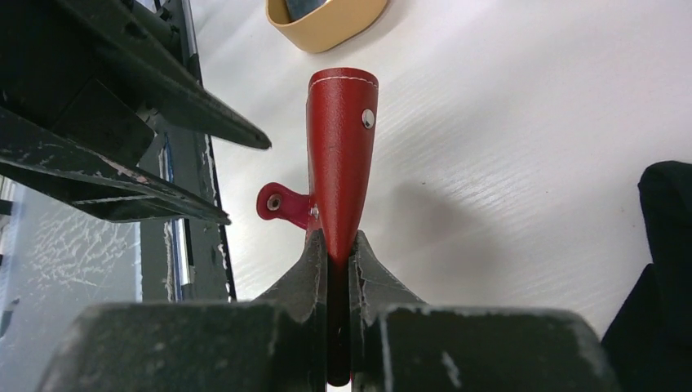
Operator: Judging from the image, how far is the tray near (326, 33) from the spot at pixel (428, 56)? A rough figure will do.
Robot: 9 cm
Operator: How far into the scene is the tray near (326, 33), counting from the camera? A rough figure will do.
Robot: 28 cm
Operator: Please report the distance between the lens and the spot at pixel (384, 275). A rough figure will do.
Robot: 9 cm
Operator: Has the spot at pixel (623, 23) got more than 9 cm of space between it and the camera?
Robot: yes
